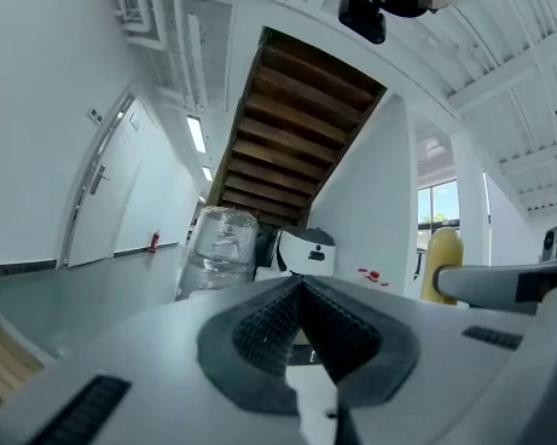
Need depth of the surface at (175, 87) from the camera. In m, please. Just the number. 1.80
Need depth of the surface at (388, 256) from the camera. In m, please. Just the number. 1.17
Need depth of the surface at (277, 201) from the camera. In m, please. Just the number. 2.48
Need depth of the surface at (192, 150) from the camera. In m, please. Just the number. 3.79
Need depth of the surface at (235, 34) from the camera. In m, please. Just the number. 0.98
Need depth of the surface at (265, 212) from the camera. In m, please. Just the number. 2.61
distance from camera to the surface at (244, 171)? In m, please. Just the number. 2.12
